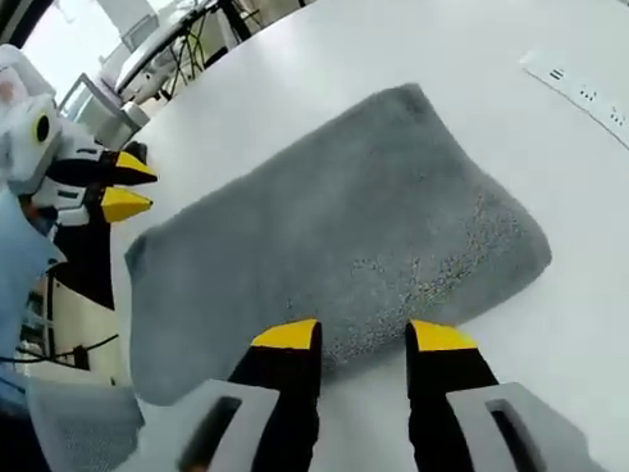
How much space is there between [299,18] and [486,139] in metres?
0.439

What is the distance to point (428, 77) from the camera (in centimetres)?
21.8

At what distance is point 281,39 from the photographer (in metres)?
0.373

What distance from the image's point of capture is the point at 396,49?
0.252 metres

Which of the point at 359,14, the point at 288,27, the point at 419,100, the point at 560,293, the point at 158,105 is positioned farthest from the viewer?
the point at 158,105

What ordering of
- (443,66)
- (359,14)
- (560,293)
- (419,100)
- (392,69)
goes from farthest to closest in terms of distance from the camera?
1. (359,14)
2. (392,69)
3. (443,66)
4. (419,100)
5. (560,293)

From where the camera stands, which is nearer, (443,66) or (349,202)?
(349,202)

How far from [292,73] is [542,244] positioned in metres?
0.333

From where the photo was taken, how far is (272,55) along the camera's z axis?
1.160 ft

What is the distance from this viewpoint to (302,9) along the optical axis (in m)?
0.412

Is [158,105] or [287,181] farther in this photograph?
[158,105]

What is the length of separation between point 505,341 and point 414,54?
0.970ft

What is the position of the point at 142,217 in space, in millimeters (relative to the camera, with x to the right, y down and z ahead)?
(-246, -18, 328)

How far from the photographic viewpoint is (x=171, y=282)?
0.769ft

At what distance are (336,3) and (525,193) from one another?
490mm

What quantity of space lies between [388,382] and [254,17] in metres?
3.274

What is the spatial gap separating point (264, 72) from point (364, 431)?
426mm

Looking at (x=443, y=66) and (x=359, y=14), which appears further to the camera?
(x=359, y=14)

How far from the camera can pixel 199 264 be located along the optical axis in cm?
22.8

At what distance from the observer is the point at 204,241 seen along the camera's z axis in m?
0.236

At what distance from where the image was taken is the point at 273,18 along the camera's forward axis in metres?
2.029

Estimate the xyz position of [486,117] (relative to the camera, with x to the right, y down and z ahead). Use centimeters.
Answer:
(14.4, -9.9, 17.8)

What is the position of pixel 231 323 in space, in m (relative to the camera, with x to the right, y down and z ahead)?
(-0.065, 0.068, 0.193)
